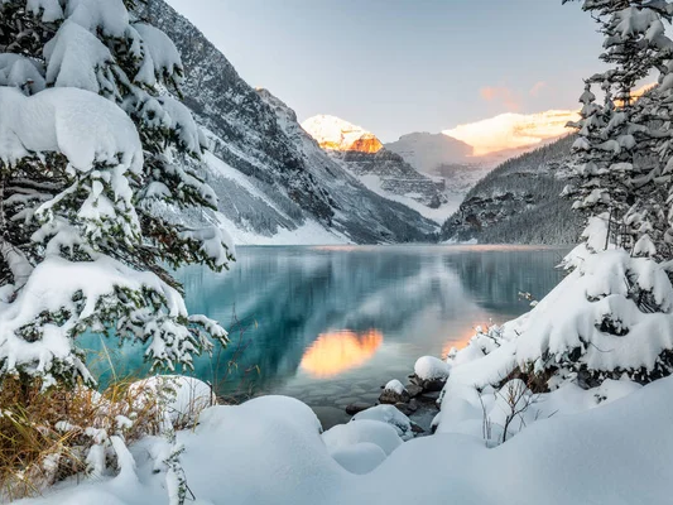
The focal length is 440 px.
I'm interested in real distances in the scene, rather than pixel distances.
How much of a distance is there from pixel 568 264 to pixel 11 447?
16.1m

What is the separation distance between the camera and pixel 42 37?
4097 millimetres

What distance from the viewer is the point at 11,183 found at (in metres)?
4.10

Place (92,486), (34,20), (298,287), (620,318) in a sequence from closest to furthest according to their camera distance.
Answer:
(92,486) < (34,20) < (620,318) < (298,287)

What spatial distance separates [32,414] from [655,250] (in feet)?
40.4

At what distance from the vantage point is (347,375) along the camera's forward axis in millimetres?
17569

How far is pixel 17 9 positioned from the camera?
3720mm

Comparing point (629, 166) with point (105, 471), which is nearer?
point (105, 471)

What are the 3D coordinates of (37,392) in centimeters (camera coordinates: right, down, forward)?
(-254, 119, 371)

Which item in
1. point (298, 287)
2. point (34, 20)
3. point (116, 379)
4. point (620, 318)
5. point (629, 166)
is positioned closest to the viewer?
point (34, 20)

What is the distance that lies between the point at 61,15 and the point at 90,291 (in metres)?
2.35

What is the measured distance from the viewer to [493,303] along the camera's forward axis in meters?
36.1

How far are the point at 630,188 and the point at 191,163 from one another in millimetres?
12148

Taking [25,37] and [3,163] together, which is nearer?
[3,163]

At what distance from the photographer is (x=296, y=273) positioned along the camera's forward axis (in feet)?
196

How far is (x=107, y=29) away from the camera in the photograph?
391 cm

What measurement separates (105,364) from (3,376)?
1458 cm

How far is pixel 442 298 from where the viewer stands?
3913 cm

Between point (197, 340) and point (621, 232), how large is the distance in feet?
42.6

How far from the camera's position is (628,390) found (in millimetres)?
6554

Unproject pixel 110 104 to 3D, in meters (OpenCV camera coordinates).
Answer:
(-1.73, -1.14, 3.35)

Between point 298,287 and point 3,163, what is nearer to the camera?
point 3,163

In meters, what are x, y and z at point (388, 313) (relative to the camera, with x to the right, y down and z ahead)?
(3.77, 4.49, 32.33)
